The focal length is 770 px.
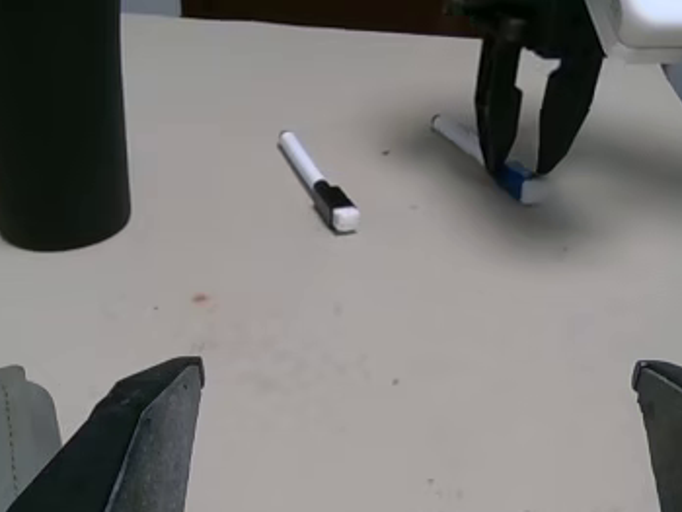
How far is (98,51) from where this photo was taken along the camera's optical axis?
303 millimetres

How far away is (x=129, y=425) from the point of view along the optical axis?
9.5 cm

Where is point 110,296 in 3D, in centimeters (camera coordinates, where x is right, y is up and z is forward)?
(-9.2, -1.7, 30.6)

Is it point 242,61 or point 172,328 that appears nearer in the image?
point 172,328

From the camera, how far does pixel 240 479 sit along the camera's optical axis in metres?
0.226

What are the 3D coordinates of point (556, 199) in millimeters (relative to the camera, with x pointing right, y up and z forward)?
(110, 28, 389)

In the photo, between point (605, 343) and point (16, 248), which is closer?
point (605, 343)

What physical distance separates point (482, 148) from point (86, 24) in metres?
0.197

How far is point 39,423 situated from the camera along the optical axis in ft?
0.692

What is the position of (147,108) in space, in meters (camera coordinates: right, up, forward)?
(-0.121, 0.092, 0.484)

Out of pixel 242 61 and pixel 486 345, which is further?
pixel 242 61

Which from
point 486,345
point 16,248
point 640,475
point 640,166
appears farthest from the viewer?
point 640,166

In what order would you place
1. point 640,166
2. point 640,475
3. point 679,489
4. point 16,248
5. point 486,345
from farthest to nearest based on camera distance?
point 640,166 → point 16,248 → point 486,345 → point 640,475 → point 679,489

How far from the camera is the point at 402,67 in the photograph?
56.8 cm

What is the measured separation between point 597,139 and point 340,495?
0.313 m

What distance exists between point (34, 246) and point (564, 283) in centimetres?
22.8

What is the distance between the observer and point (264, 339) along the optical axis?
285mm

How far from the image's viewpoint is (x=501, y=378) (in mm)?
267

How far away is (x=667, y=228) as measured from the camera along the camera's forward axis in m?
0.364

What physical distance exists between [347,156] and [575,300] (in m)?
0.166

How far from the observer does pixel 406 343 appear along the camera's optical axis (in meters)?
0.284

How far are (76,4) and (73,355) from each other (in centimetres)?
12.8

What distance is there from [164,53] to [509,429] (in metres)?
0.438
